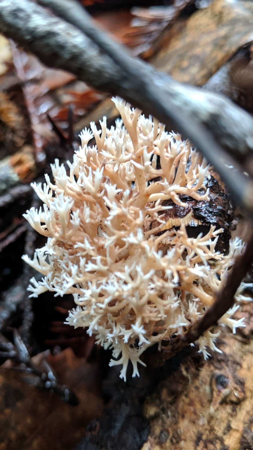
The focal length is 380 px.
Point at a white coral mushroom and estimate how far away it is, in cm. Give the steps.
Location: (124, 237)
Endpoints: (113, 100), (136, 372)
Apparent size = √((136 − 113)² + (372 − 100)²) = 273 px
Physical size ≈ 6.0 cm
Distance = focal length × physical size / apparent size = 380 × 6.0 / 273 = 8.4 cm
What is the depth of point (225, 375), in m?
0.090
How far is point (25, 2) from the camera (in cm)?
6.0
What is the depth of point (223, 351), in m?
0.093
